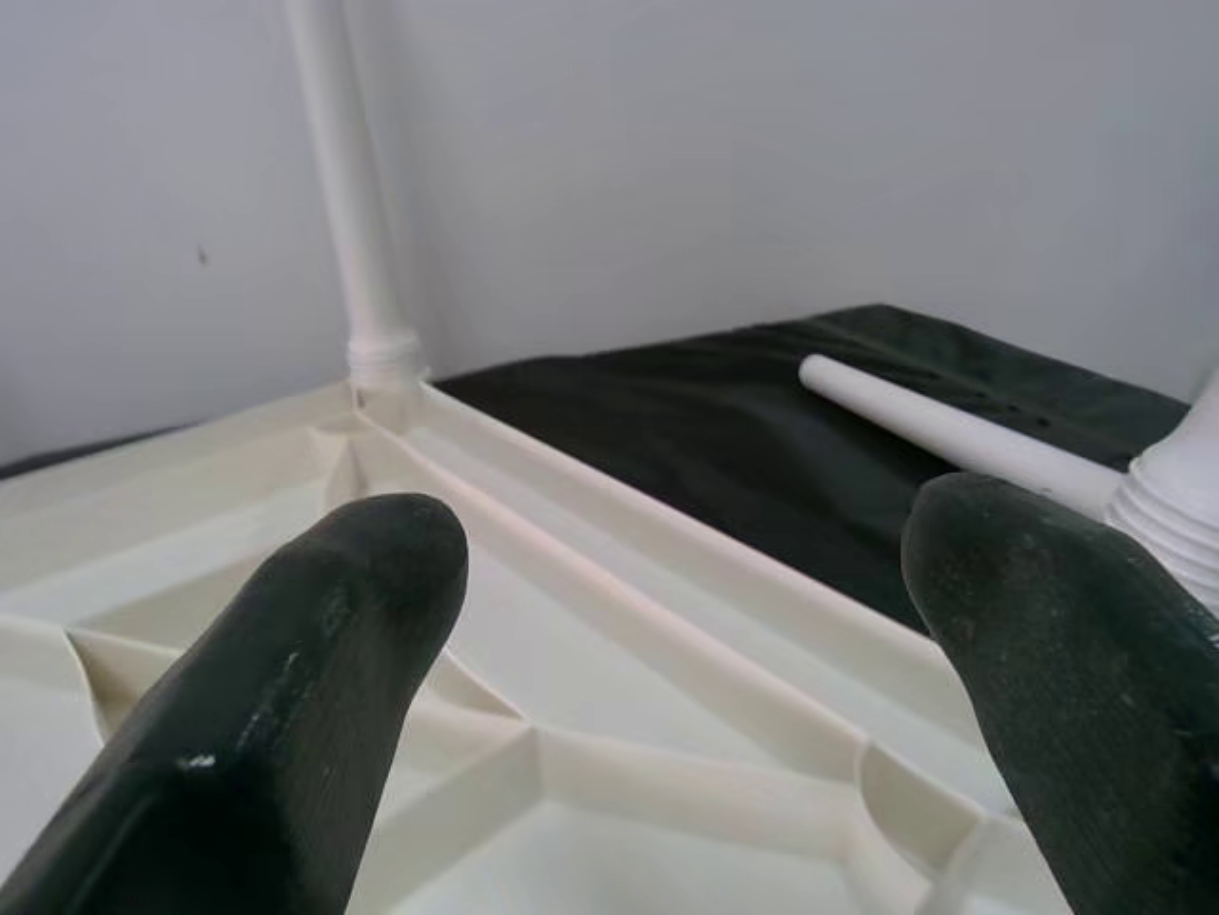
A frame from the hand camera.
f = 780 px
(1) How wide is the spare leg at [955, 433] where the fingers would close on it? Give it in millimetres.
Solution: about 30 millimetres
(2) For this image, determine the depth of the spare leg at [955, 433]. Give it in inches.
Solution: about 17.4 inches
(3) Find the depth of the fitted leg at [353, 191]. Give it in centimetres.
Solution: about 47.2 centimetres
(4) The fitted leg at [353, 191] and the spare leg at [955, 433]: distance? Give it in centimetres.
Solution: about 38.7 centimetres
